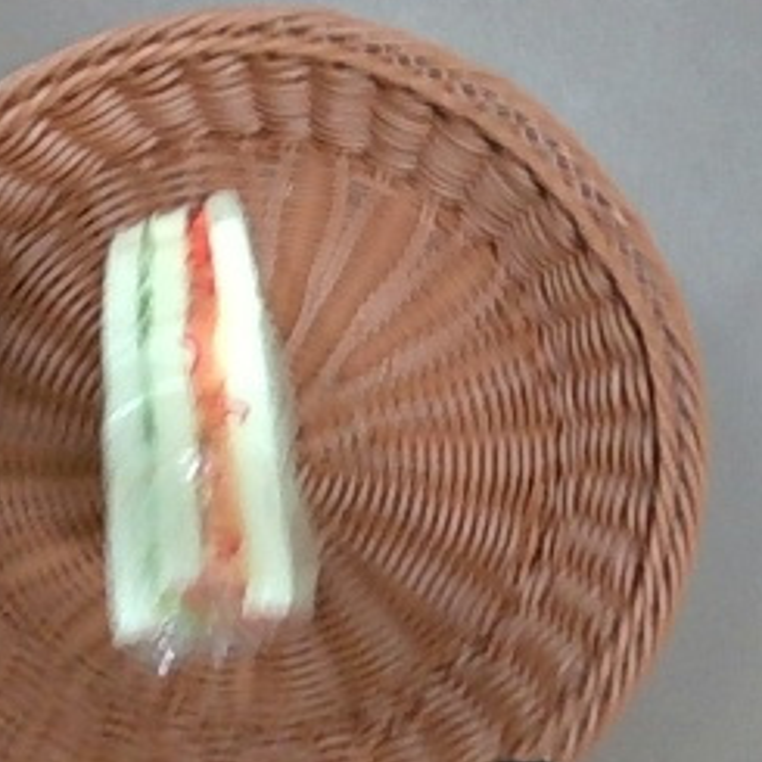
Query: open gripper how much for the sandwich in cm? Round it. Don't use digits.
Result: Six centimetres
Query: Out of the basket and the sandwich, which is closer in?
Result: The sandwich
